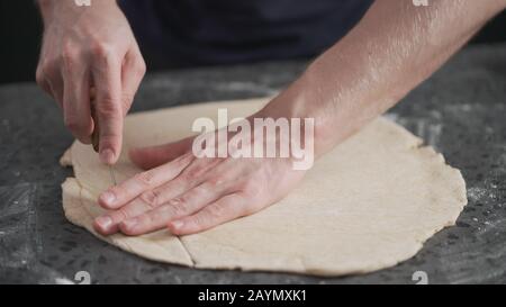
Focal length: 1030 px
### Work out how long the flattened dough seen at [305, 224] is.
approx. 36 cm

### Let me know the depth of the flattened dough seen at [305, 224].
approx. 91 cm

